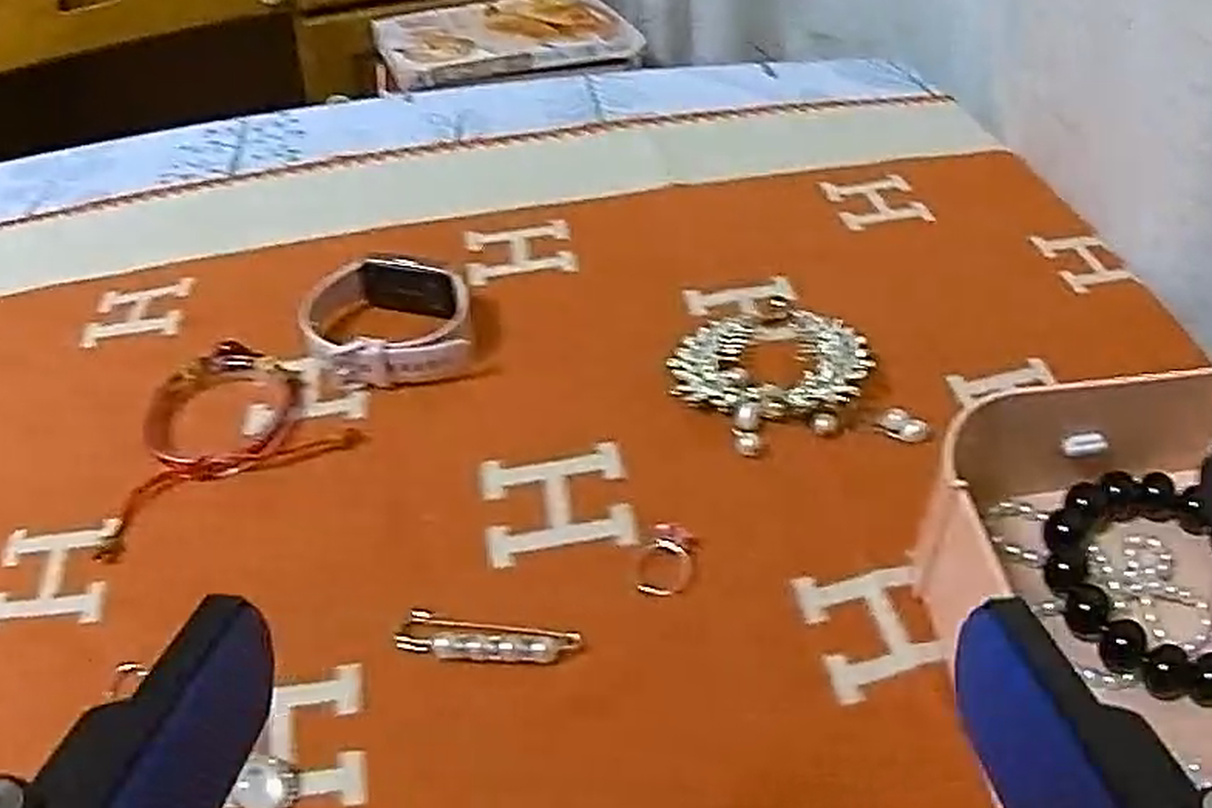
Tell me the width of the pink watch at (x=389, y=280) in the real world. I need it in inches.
3 inches
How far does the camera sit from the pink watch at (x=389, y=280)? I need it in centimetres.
37 centimetres
